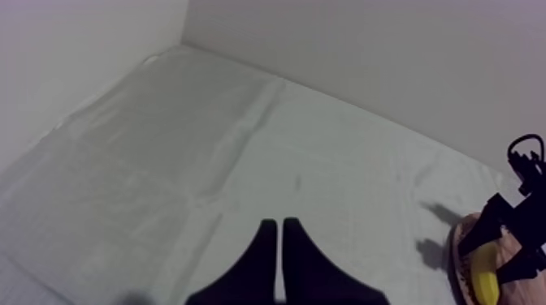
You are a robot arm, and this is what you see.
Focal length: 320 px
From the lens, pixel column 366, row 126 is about 600 millimetres away.
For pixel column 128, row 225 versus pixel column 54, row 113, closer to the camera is pixel column 128, row 225.
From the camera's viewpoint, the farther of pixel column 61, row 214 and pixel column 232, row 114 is pixel column 232, row 114.
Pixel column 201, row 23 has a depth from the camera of 643 millimetres.
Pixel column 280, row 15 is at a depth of 602 millimetres.
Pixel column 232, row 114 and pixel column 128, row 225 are 263 millimetres apart.
